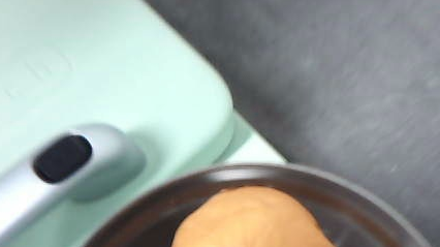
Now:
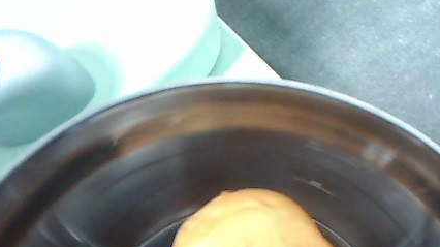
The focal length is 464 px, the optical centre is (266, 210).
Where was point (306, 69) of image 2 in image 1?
[296, 145]
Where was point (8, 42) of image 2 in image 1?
[99, 133]
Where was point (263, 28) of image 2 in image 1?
[262, 114]
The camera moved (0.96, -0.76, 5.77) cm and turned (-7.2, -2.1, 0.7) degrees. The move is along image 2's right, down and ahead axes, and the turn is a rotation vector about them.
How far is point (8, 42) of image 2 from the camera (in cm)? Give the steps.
Same point in image 1: (99, 133)
Lens distortion: small
Corrected for the turn = (99, 133) rotated by (7.2, 2.1, -0.7) degrees = (112, 75)
Disparity in x = 112 − 8 = 104 px
Pixels from centre = 112 − 266 = -154 px
Depth = (focal length × move right − pixels from centre × move ahead) ÷ disparity = (464 × 0.96 − (-154) × 5.77) ÷ 104 = (445.44 − (-888.58)) ÷ 104 = 1334.02 ÷ 104 = 12.8 cm
